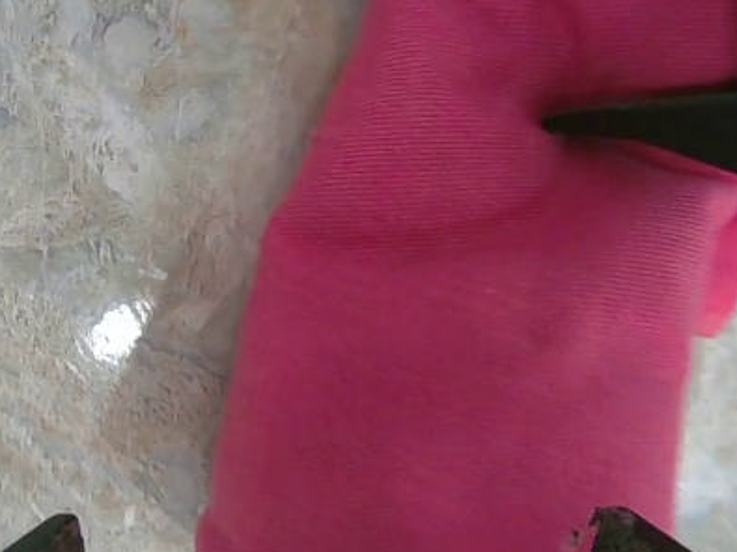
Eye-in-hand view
Operator: Say which is nearer to the lens: the spot at pixel x=385, y=27 or the spot at pixel x=465, y=476.
Robot: the spot at pixel x=465, y=476
Operator: how about the spot at pixel x=277, y=317, is it farther than 0.12 m from the camera
(Y/N)
Robot: Y
Operator: Quick one: depth of the spot at pixel x=73, y=187?
Robot: 0.173 m
Operator: Along the viewing direction, how far away is the spot at pixel x=478, y=189?
Robot: 0.178 m
Operator: the depth at the spot at pixel x=405, y=0?
Robot: 0.184 m
Operator: what's the real distance the spot at pixel x=73, y=187 to the spot at pixel x=465, y=476
Robot: 0.112 m
Operator: Give me the depth of the spot at pixel x=689, y=75.
Robot: 0.183 m
